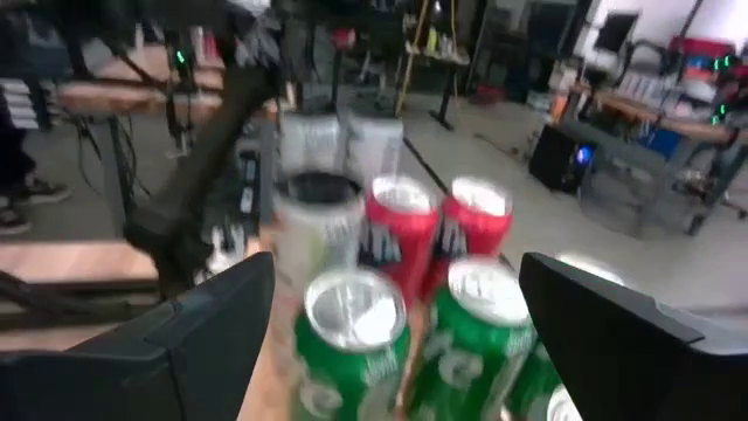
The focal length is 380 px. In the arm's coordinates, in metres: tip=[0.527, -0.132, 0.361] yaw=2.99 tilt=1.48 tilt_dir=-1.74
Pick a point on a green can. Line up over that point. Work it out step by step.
Green can: at (482, 333)
Going straight down, the gripper lands: below the image
Offset right in the image ≈ 0.061 m
Offset up in the image ≈ 0.064 m
Image right, in the arm's axes = (cos(yaw), sin(yaw)) = (cos(2.99), sin(2.99)) = (-0.989, 0.151)
Image up, in the arm's axes = (-sin(yaw), cos(yaw)) = (-0.151, -0.989)
Move = offset right × image right + offset up × image up = 0.061 × (-0.989, 0.151) + 0.064 × (-0.151, -0.989) = (-0.070, -0.054) m
New position = tip + move = (0.527, -0.132) + (-0.070, -0.054) = (0.457, -0.186) m
Distance to move = √((-0.070)² + (-0.054)²) = 0.088 m
Already lined up (within 0.02 m)? 0.088 ≥ 0.02, so no
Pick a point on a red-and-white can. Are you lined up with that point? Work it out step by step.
Red-and-white can: at (476, 205)
Going straight down, the gripper lands: below the image
Offset right in the image ≈ 0.089 m
Offset up in the image ≈ 0.202 m
Image right, in the arm's axes = (cos(yaw), sin(yaw)) = (cos(2.99), sin(2.99)) = (-0.989, 0.151)
Image up, in the arm's axes = (-sin(yaw), cos(yaw)) = (-0.151, -0.989)
Move = offset right × image right + offset up × image up = 0.089 × (-0.989, 0.151) + 0.202 × (-0.151, -0.989) = (-0.119, -0.186) m
New position = tip + move = (0.527, -0.132) + (-0.119, -0.186) = (0.408, -0.318) m
Distance to move = √((-0.119)² + (-0.186)²) = 0.221 m
Lined up (within 0.02 m)? 0.221 ≥ 0.02, so no
